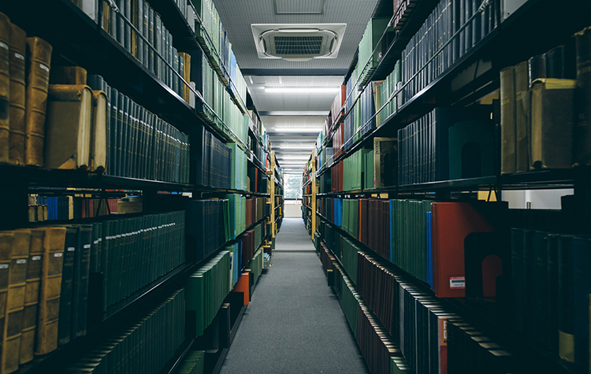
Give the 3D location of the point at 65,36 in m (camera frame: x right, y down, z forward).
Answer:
(-0.63, -0.41, 0.76)

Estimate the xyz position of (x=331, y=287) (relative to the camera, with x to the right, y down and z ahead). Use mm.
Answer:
(458, 1288, 3529)

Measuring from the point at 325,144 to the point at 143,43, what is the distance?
3.96 metres

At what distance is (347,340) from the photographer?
2.24 meters

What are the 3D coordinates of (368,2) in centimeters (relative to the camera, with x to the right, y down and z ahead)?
(82, -206, 309)

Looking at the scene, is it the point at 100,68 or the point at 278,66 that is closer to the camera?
the point at 100,68

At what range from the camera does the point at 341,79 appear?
4.81 m

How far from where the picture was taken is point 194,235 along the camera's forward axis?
154cm

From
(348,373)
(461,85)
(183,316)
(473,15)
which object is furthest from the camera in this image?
(348,373)

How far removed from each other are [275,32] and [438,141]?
225cm

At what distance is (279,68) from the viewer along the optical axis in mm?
4516

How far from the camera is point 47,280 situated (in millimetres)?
616

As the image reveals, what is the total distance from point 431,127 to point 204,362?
183cm

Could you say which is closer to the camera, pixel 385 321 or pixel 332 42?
pixel 385 321

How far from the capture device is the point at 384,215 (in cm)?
163

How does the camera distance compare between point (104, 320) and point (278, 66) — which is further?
point (278, 66)

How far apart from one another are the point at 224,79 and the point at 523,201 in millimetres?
3919

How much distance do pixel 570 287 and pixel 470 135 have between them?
65 cm

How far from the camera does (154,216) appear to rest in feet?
3.63

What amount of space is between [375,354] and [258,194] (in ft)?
10.7

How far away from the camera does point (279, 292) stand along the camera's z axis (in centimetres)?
336

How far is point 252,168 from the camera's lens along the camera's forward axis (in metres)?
3.82

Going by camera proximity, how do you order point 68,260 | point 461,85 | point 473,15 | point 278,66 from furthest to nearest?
point 278,66, point 461,85, point 473,15, point 68,260
